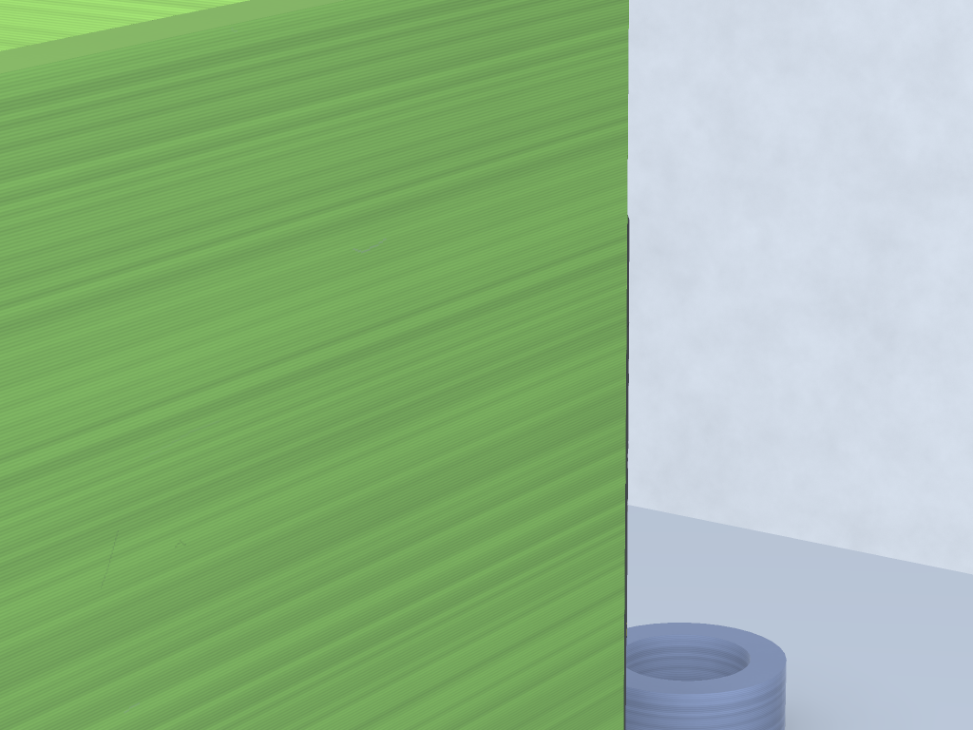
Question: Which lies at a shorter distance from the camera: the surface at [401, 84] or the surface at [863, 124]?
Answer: the surface at [401, 84]

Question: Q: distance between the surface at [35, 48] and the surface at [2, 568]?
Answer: 6.8 cm

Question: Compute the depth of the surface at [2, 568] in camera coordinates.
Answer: 40.6 cm

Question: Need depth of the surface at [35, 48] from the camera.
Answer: 41.1 cm

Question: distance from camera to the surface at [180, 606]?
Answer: 43.8 cm

